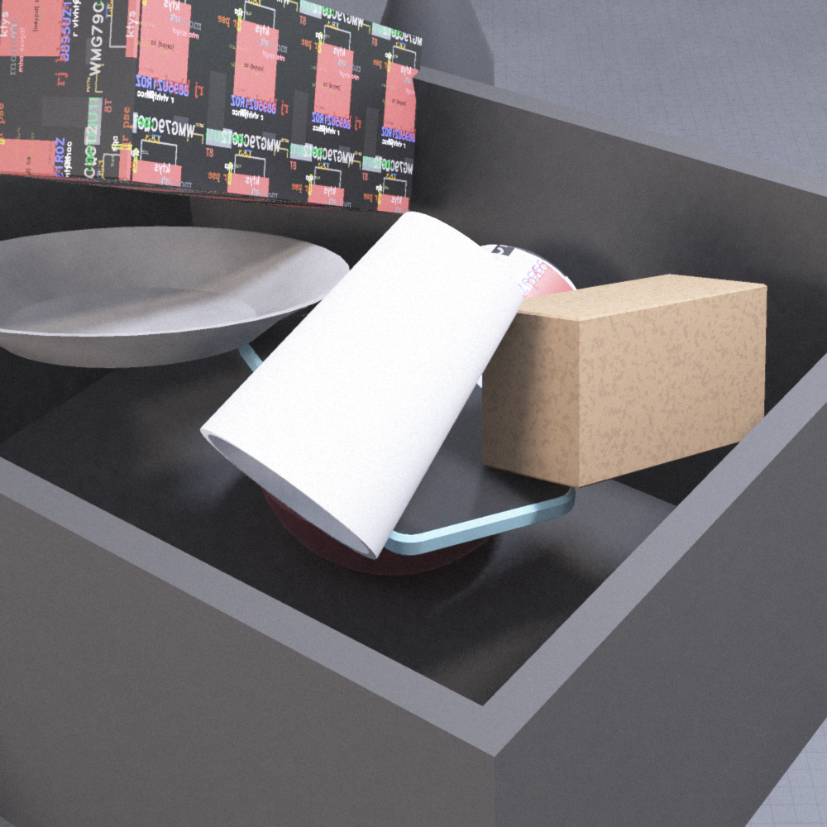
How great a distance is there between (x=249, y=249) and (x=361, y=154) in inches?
2.47

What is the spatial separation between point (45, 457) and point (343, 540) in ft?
0.894

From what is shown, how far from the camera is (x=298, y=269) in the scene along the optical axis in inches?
25.84

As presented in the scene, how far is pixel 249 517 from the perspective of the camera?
28.48 inches

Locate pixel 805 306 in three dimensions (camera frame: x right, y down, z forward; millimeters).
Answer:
(148, -41, 625)

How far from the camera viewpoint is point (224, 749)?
46.5cm

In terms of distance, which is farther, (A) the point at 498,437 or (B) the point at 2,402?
(B) the point at 2,402

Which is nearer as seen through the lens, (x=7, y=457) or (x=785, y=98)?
(x=7, y=457)

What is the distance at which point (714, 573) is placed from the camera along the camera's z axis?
1.524 ft

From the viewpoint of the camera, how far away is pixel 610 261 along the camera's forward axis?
67.4cm

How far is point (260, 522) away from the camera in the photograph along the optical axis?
28.36 inches

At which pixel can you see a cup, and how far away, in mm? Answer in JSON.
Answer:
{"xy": [370, 382], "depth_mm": 493}

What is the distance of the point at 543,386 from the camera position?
1.756 ft

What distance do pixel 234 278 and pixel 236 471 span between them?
114 mm

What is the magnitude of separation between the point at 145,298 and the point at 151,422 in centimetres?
13.6

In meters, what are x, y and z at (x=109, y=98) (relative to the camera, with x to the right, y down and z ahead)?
(-0.099, -0.102, 0.537)

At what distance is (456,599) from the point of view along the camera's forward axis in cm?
67.6

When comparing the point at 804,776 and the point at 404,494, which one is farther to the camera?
the point at 804,776
